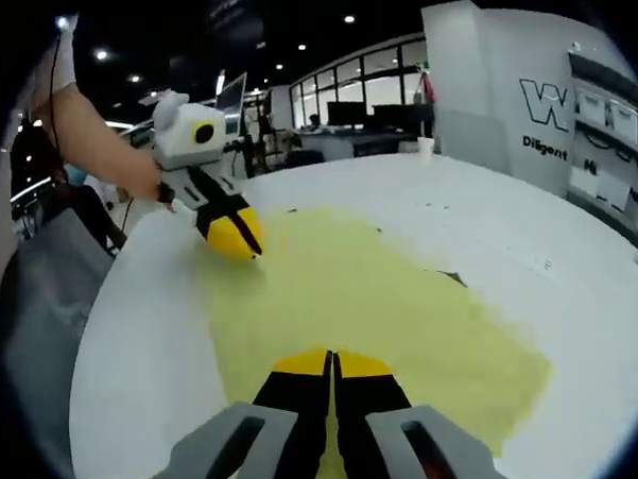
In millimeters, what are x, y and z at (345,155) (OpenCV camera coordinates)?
(264, -857, 2175)

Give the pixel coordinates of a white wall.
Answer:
[554,109]

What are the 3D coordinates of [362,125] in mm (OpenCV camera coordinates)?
(550, -1484, 2627)

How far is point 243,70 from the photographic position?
4286 millimetres

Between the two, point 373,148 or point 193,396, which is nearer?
point 193,396

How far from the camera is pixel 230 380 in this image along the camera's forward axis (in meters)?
0.13

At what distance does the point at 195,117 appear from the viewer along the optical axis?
0.18 m

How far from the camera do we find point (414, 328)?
150 mm

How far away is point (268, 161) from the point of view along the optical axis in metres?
4.17

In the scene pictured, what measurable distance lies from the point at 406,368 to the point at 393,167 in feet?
2.03

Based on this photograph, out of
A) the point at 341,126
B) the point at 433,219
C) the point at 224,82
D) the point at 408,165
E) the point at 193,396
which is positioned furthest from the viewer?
the point at 224,82

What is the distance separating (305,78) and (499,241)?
251.23 inches

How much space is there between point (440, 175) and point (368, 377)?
2.000 feet

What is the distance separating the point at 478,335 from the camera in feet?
0.43

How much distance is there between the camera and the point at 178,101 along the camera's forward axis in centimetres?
16.9

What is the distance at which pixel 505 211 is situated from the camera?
0.33 metres

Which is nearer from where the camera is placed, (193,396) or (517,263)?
(193,396)

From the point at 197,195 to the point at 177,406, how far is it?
0.624 feet
